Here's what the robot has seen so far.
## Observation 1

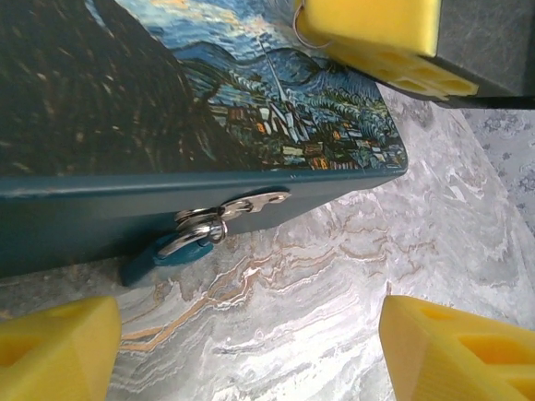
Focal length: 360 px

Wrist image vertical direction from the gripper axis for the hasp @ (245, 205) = up
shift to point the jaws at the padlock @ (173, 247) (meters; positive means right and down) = [-0.023, -0.006]
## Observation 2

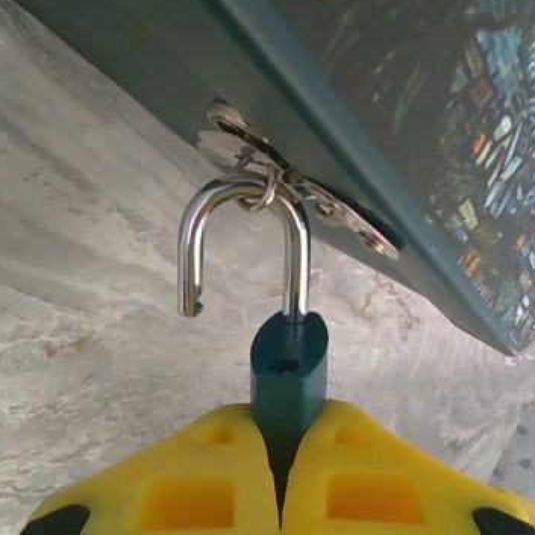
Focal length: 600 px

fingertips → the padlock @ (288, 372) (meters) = 0.020
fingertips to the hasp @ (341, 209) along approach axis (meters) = 0.006
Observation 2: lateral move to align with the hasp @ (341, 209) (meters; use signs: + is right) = +0.009
